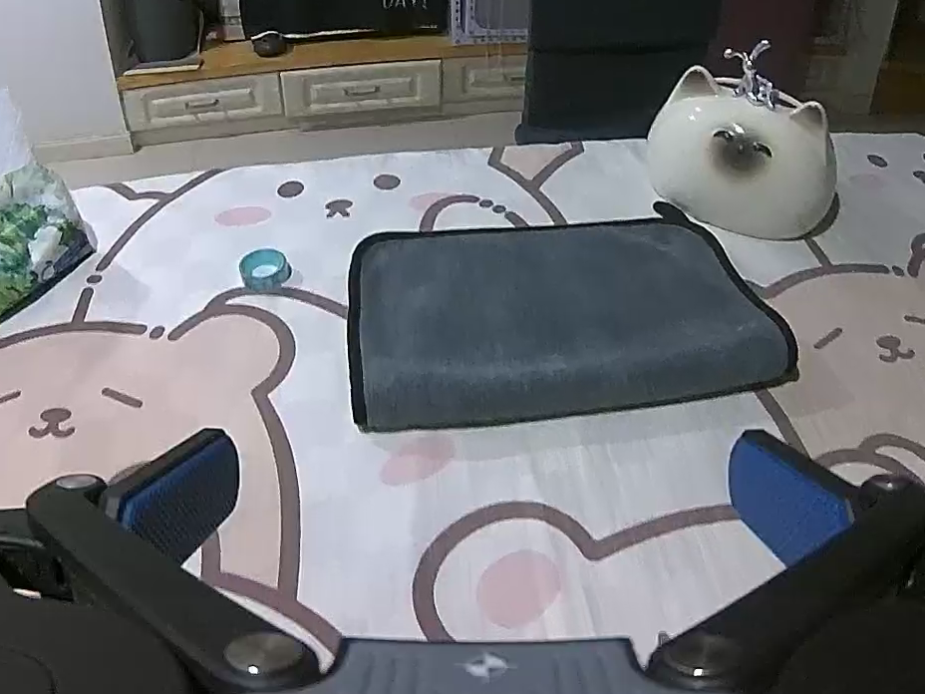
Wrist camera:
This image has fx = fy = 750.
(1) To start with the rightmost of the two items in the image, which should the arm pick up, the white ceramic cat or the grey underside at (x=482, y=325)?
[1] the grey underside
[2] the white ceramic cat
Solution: [2]
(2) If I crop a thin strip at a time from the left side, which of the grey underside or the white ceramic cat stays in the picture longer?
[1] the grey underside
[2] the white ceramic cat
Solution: [2]
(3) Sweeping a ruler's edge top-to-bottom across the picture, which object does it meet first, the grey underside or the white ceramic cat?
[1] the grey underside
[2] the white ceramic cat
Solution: [2]
